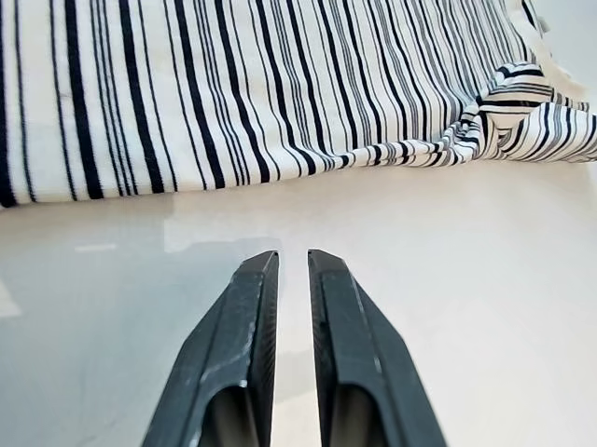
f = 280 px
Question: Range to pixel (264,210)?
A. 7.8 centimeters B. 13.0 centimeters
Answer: B. 13.0 centimeters

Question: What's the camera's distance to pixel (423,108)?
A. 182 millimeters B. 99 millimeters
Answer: A. 182 millimeters

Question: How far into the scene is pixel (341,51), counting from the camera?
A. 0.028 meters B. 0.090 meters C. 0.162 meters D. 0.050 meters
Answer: C. 0.162 meters

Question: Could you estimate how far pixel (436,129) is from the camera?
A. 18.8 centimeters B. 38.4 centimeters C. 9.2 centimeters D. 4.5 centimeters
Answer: A. 18.8 centimeters

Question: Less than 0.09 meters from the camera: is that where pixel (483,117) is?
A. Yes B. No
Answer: B. No

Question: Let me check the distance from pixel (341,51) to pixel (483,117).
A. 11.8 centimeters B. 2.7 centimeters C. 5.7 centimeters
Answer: A. 11.8 centimeters

